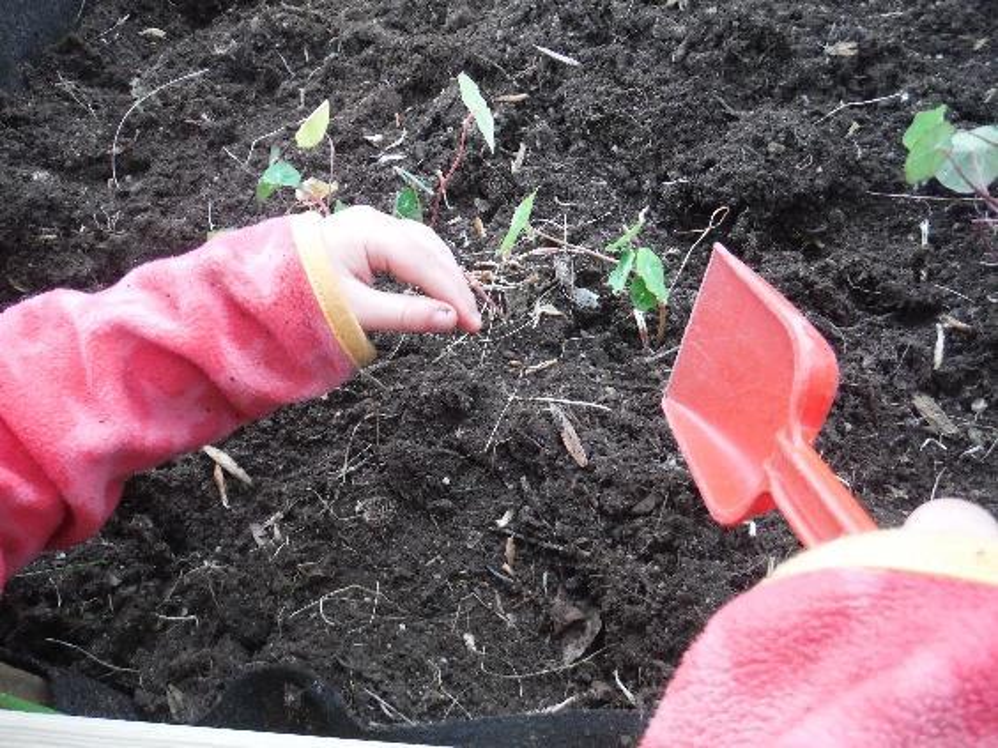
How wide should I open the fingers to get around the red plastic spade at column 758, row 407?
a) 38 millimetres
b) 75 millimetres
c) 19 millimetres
b)
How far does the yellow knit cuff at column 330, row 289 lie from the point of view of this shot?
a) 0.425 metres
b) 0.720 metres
b)
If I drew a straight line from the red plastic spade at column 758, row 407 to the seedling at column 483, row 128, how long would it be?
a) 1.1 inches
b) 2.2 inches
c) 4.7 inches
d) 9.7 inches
d)
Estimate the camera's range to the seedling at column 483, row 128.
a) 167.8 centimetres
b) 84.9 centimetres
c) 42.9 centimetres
b)
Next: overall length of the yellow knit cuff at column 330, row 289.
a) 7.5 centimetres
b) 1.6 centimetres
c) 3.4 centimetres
a)
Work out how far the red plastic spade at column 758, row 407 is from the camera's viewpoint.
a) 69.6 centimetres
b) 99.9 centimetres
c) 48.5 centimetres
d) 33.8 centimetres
a)
